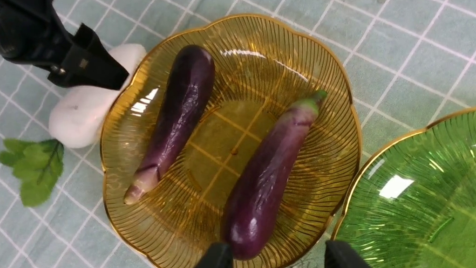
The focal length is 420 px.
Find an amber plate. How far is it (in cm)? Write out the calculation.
Position in the image: (275, 64)
Opposite edges: (154, 264), (307, 35)
Apparent span = sqrt((307 - 154)**2 + (264 - 35)**2) = 275 px
Real span ~ 24.5 cm
Distance = focal length * real span / apparent span = 420 * 24.5 / 275 = 37.4 cm
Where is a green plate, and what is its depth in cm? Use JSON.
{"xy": [445, 222], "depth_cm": 34.7}
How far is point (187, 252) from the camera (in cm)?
38.8
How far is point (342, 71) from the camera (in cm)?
36.0
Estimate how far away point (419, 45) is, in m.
0.389
